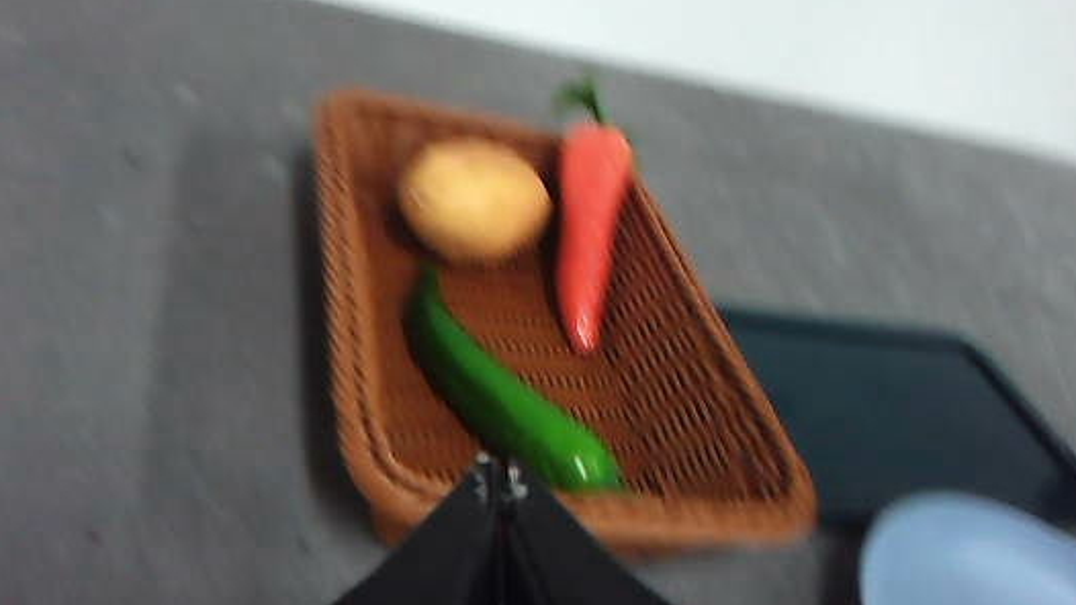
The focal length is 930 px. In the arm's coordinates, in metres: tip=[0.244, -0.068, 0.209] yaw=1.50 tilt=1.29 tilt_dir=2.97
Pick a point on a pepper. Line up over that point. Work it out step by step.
Pepper: at (502, 395)
Going straight down, the gripper lands: below the image
Gap right in the image ≈ 0.055 m
Gap up in the image ≈ 0.202 m
Image right, in the arm's axes = (cos(yaw), sin(yaw)) = (cos(1.50), sin(1.50)) = (0.071, 0.997)
Image up, in the arm's axes = (-sin(yaw), cos(yaw)) = (-0.997, 0.071)
Move = gap right × image right + gap up × image up = 0.055 × (0.071, 0.997) + 0.202 × (-0.997, 0.071) = (-0.197, 0.069) m
Goal = tip + move = (0.244, -0.068) + (-0.197, 0.069) = (0.047, 0.001) m
Length of the move = √((-0.197)² + 0.069²) = 0.209 m
Lined up before the move (within 0.02 m)? 0.209 ≥ 0.02, so no
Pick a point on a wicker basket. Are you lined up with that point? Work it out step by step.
Wicker basket: at (367, 424)
Going straight down, the gripper lands: below the image
Gap right in the image ≈ -0.003 m
Gap up in the image ≈ 0.143 m
Image right, in the arm's axes = (cos(yaw), sin(yaw)) = (cos(1.50), sin(1.50)) = (0.071, 0.997)
Image up, in the arm's axes = (-sin(yaw), cos(yaw)) = (-0.997, 0.071)
Move = gap right × image right + gap up × image up = -0.003 × (0.071, 0.997) + 0.143 × (-0.997, 0.071) = (-0.143, 0.007) m
Goal = tip + move = (0.244, -0.068) + (-0.143, 0.007) = (0.101, -0.061) m
Length of the move = √((-0.143)² + 0.007²) = 0.143 m
Lined up (within 0.02 m)? 0.143 ≥ 0.02, so no
